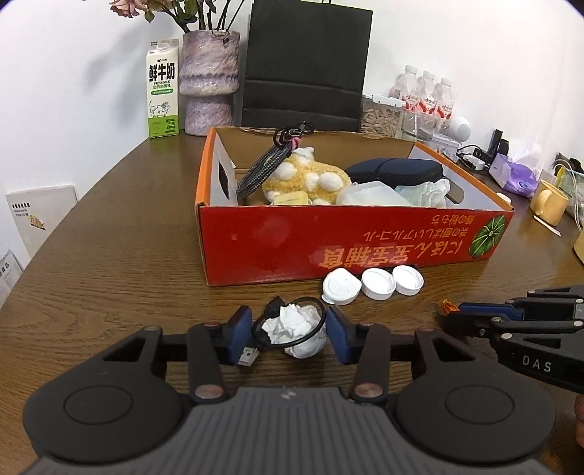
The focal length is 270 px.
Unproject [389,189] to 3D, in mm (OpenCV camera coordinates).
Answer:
(106, -59, 274)

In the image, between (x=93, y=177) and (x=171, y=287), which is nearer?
(x=171, y=287)

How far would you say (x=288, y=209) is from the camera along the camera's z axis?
0.561 feet

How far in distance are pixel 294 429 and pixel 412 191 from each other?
0.917 feet

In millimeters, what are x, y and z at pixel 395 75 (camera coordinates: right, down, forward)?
(280, -452, 587)

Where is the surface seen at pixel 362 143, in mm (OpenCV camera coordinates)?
(111, -155, 390)

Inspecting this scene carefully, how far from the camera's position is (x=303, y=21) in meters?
0.421

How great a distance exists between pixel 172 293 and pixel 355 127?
529 millimetres

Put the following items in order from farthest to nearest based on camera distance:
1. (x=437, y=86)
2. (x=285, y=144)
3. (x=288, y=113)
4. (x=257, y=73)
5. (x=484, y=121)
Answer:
(x=484, y=121), (x=437, y=86), (x=288, y=113), (x=257, y=73), (x=285, y=144)

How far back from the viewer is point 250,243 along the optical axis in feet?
0.602

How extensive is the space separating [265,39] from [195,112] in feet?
0.709

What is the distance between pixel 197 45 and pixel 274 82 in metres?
0.184

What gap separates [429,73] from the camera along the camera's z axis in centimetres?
56.1

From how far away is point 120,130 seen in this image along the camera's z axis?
60.1 cm

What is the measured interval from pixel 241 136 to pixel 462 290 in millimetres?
329

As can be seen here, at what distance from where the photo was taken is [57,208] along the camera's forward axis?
69.3 centimetres

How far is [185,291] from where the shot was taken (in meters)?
0.201

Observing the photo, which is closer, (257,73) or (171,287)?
(171,287)

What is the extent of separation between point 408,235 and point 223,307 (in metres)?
0.157

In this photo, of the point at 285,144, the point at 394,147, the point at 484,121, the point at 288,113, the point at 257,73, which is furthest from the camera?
the point at 484,121

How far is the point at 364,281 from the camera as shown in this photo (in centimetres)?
21.3

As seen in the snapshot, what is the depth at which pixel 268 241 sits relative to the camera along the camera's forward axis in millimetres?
185

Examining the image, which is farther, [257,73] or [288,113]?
[288,113]
